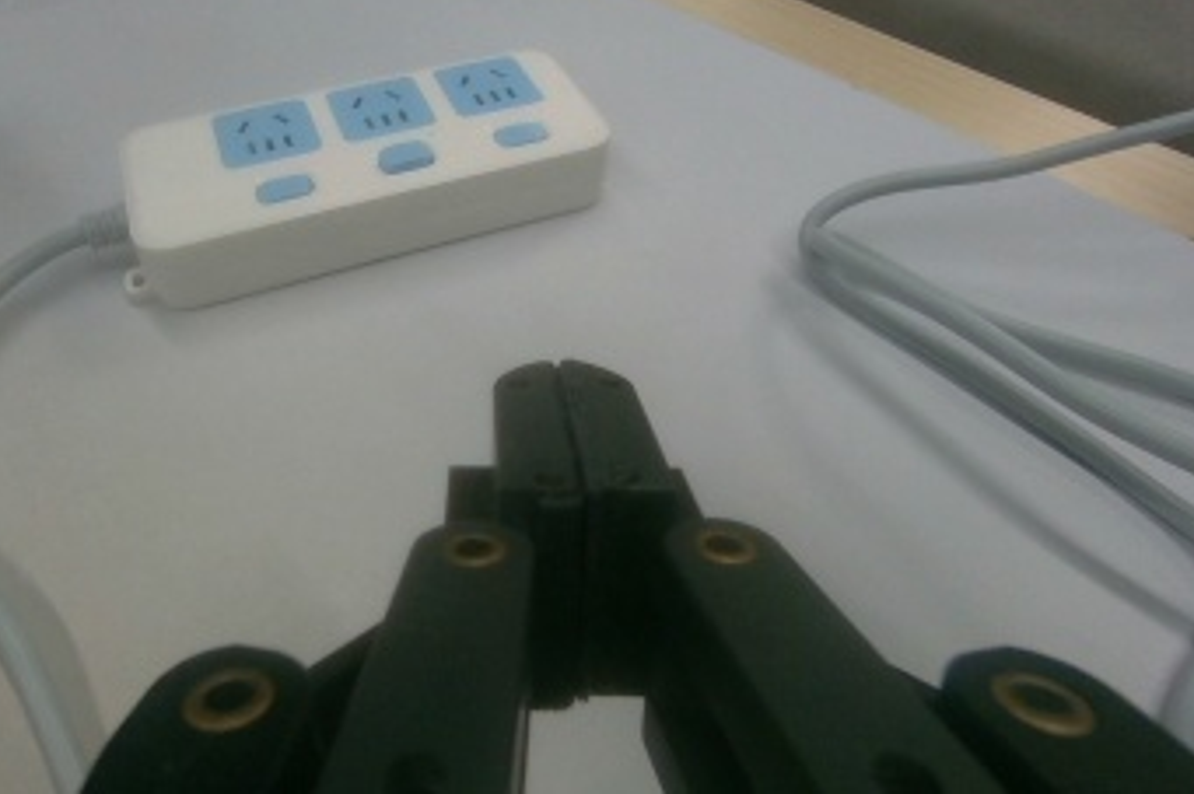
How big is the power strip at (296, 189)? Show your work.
Actual size ≈ 16.3 cm
Endpoints: (131, 226), (600, 122)
Size in pixels = √((600 - 131)² + (226 - 122)²) = 480 px
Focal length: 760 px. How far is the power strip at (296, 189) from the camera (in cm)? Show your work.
Depth = focal length × actual size / size in pixels = 760 × 16.3 / 480 = 25.8 cm
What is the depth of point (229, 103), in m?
0.33
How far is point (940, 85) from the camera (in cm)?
36.0
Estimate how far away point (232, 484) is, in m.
0.22
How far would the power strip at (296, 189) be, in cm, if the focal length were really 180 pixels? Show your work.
Depth = focal length × actual size / size in pixels = 180 × 16.3 / 480 = 6.1 cm
